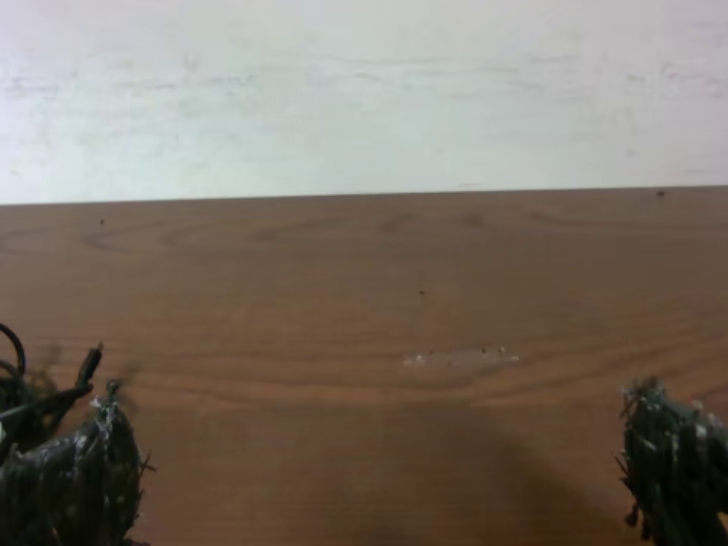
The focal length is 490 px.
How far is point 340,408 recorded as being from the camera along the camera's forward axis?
322 mm

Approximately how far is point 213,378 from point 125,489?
269 millimetres

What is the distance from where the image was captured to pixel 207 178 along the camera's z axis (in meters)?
0.602

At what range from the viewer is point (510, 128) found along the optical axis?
0.562m

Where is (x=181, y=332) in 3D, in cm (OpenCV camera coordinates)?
(-14.7, 4.8, 39.7)

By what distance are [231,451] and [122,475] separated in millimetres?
222

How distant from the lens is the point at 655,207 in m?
0.551

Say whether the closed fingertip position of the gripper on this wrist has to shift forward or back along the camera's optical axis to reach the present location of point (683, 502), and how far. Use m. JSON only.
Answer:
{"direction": "back", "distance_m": 0.024}

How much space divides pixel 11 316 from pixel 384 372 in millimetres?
334

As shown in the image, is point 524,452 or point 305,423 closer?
point 524,452

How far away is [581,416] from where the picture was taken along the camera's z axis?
30.8 centimetres

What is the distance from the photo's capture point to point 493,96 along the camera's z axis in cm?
54.3

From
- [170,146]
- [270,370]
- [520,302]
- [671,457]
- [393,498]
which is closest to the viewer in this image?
[671,457]

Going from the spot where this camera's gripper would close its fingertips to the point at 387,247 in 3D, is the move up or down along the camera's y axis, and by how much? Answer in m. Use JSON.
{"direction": "up", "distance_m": 0.060}

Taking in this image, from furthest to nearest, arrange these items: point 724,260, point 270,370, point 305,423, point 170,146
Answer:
point 170,146
point 724,260
point 270,370
point 305,423

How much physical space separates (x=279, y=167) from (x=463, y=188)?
0.225 m

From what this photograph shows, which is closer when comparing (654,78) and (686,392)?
(686,392)

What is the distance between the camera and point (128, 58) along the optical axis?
52.8 centimetres

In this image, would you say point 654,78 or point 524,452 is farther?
point 654,78

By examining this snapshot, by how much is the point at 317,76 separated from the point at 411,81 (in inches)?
4.04

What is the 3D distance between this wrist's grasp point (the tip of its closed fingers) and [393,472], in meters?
0.203

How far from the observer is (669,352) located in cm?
35.2

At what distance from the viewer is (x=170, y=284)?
1.510ft

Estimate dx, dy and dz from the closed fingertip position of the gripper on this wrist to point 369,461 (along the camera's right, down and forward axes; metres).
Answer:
(0.002, 0.076, 0.192)

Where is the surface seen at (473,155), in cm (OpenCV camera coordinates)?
(13.0, -13.9, 58.0)

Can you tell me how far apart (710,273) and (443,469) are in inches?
12.85

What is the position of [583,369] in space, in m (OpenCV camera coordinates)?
(0.153, 0.067, 0.341)
